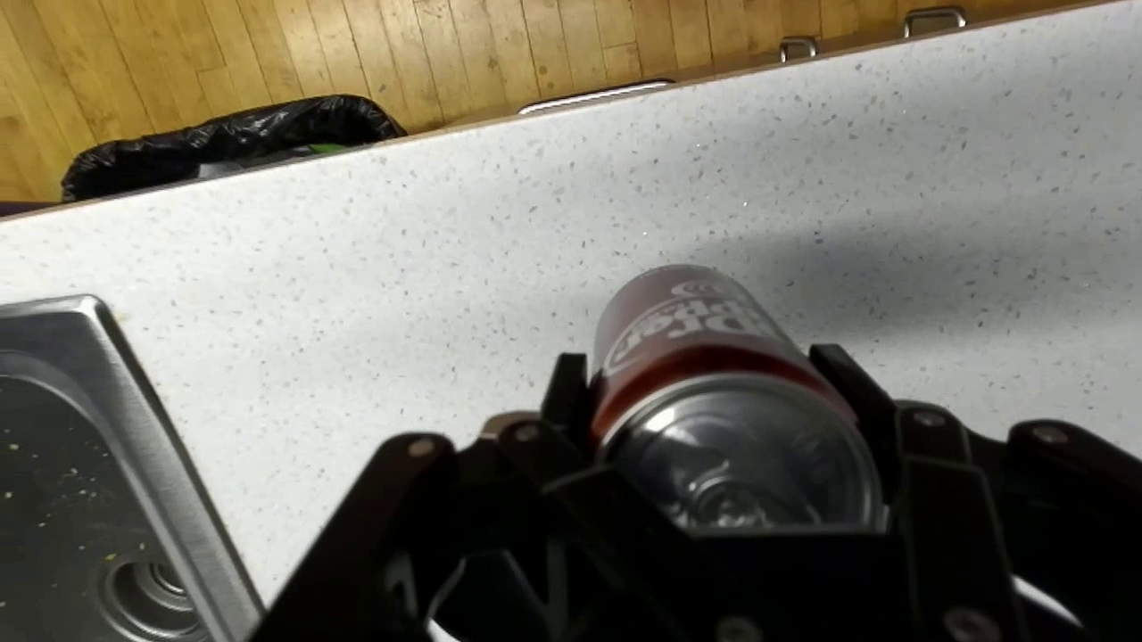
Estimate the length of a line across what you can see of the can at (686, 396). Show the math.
True size ≈ 4.6 cm
Endpoints: (595, 396), (841, 396)
Size in pixels = 841 - 595 = 246 px
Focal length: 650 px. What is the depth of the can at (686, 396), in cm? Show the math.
Depth = focal length · true size / size in pixels = 650 · 4.6 / 246 = 12.2 cm
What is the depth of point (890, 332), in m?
0.318
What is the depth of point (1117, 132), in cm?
28.3
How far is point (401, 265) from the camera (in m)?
0.314
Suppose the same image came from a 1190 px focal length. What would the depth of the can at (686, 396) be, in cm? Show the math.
Depth = focal length · true size / size in pixels = 1190 · 4.6 / 246 = 22.3 cm
